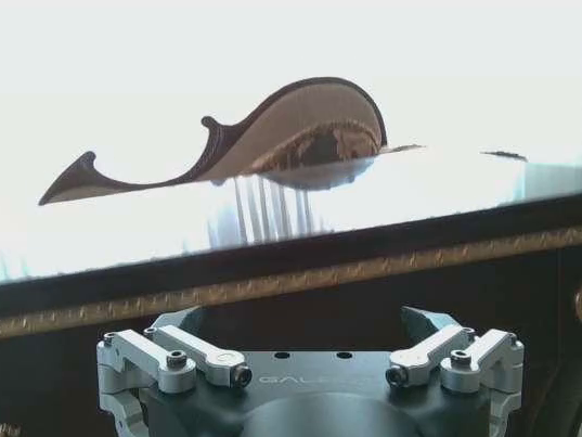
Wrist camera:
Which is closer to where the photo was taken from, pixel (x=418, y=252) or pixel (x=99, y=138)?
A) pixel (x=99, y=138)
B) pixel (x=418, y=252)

B

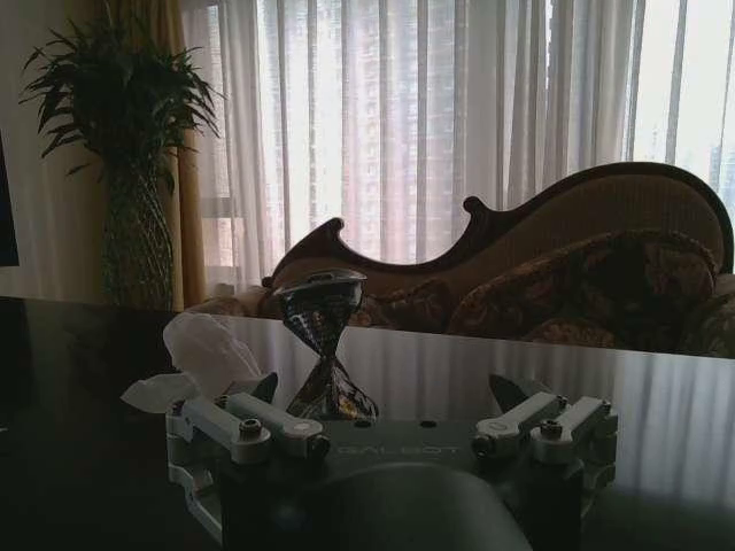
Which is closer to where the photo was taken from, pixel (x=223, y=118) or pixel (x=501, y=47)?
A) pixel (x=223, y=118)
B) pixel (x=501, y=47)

B

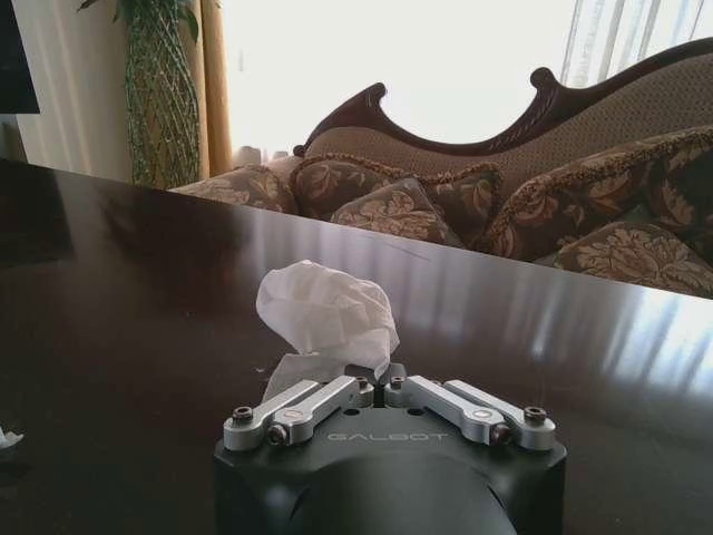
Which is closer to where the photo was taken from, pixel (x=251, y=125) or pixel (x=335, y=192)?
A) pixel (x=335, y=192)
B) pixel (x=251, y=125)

A

